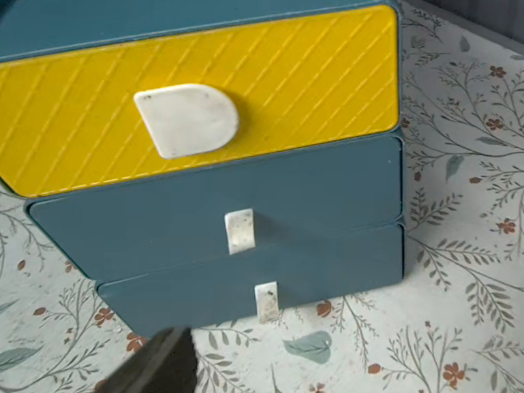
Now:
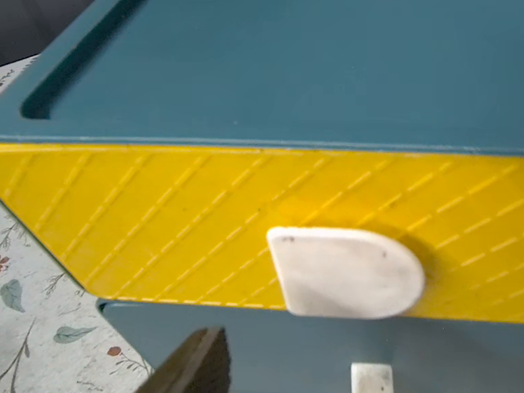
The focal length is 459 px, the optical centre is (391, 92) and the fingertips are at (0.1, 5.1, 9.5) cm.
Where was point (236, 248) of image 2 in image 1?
[119, 126]
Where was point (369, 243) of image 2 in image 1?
[197, 90]
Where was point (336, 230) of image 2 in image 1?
[175, 86]
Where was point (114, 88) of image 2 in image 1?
[19, 29]
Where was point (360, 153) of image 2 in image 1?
[179, 36]
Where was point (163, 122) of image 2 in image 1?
[55, 43]
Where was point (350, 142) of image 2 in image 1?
[172, 29]
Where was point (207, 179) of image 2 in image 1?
[90, 73]
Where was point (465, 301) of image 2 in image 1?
[276, 134]
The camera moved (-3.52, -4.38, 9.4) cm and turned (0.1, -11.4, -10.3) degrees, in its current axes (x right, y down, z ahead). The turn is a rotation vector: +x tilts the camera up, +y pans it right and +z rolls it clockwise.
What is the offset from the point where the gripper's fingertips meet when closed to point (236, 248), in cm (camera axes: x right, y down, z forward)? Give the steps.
Match in image 1: (119, 126)
Lens distortion: small
With the camera's turn undone = (119, 126) rotated by (-0.1, 11.4, 10.3) degrees = (229, 87)
Shift in y = 87 − 248 = -161 px
Pixels from centre = 87 − 92 = -5 px
Depth = (focal length × move down − pixels from centre × move ahead) ÷ shift = (459 × (-4.38) − (-5) × 9.4) ÷ (-161) = (-2010.42 − (-47)) ÷ (-161) = -1963.42 ÷ (-161) = 12.2 cm
Right of the camera ≈ -4.1 cm
Down from the camera ≈ 3.9 cm
From the fingertips = (right, down, depth) − fingertips = (-4.1, 3.9, 12.2) − (0.1, 5.1, 9.5) = (-4.2, -1.2, 2.7) cm
Would closing now pinch that exact spot? no
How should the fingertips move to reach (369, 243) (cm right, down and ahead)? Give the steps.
Match in image 1: (197, 90)
Lens distortion: small
With the camera's turn undone = (197, 90) rotated by (-0.1, 11.4, 10.3) degrees = (300, 66)
Shift in y = 66 − 243 = -177 px
Pixels from centre = 66 − 92 = -26 px
Depth = (focal length × move down − pixels from centre × move ahead) ÷ shift = (459 × (-4.38) − (-26) × 9.4) ÷ (-177) = (-2010.42 − (-244.4)) ÷ (-177) = -1766.02 ÷ (-177) = 10.0 cm
Right of the camera ≈ -0.5 cm
Down from the camera ≈ 3.1 cm
From the fingertips = (right, down, depth) − fingertips = (-0.5, 3.1, 10.0) − (0.1, 5.1, 9.5) = (-0.6, -2.0, 0.5) cm
Would closing now pinch that exact spot? maybe
